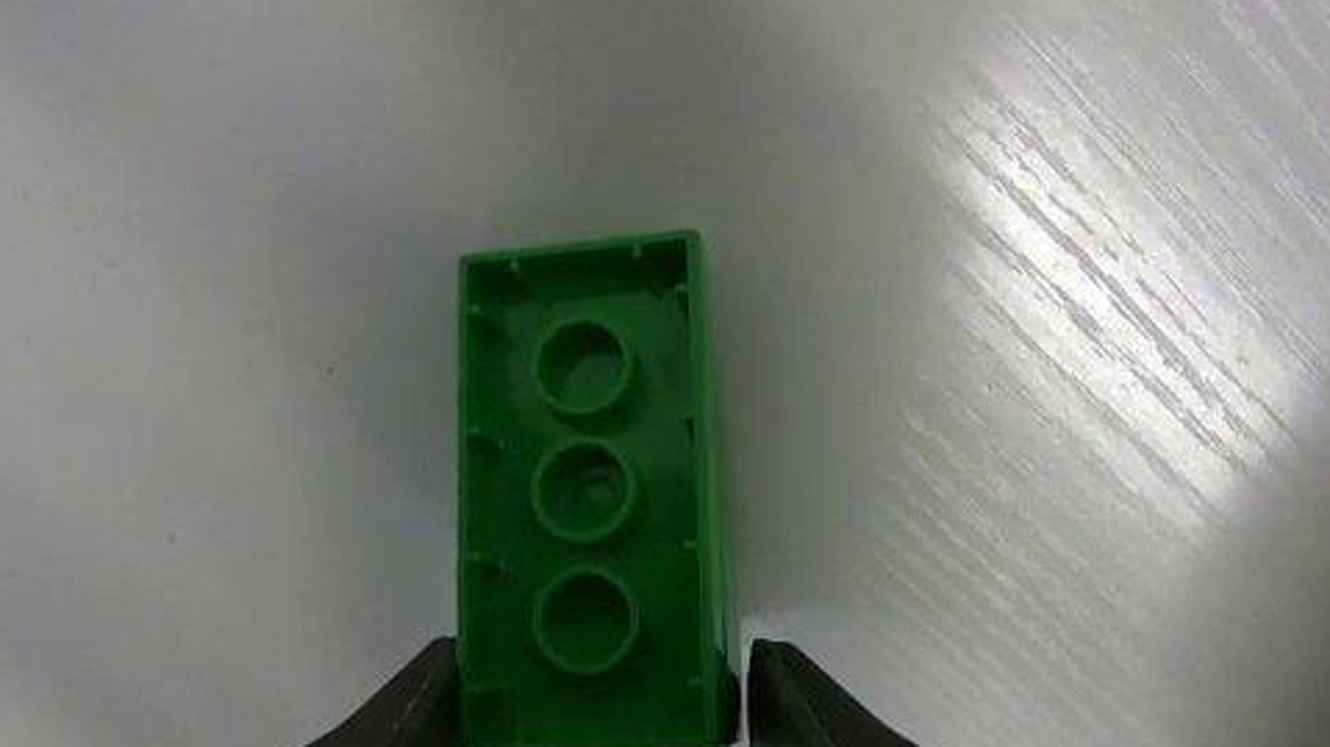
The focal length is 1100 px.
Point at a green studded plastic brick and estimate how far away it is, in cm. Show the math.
Position in the image: (592, 529)
Opposite edges: (462, 499), (718, 490)
Apparent size = sqrt((718 - 462)^2 + (499 - 490)^2) = 256 px
Physical size ≈ 3.1 cm
Distance = focal length * physical size / apparent size = 1100 * 3.1 / 256 = 13.3 cm
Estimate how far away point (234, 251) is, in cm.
15.6
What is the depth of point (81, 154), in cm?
15.4
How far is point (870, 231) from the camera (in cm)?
14.1
